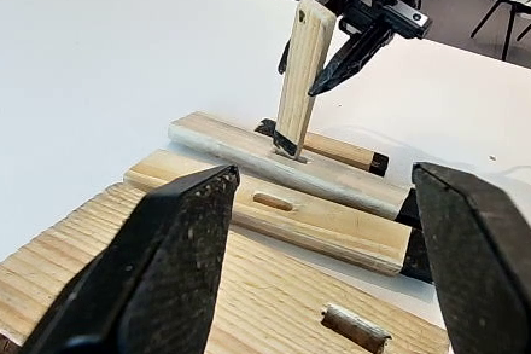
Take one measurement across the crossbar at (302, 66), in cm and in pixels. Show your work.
Real span ≈ 11.9 cm
Edges: (280, 152), (319, 3)
Span in pixels = √((319 − 280)² + (152 − 3)²) = 154 px
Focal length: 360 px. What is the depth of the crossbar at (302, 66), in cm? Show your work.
Depth = focal length × real span ÷ span in pixels = 360 × 11.9 ÷ 154 = 27.8 cm
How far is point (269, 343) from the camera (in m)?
0.192
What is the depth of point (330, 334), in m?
0.200
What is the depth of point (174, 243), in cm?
6.5
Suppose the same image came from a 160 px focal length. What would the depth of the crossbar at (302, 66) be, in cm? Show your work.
Depth = focal length × real span ÷ span in pixels = 160 × 11.9 ÷ 154 = 12.4 cm
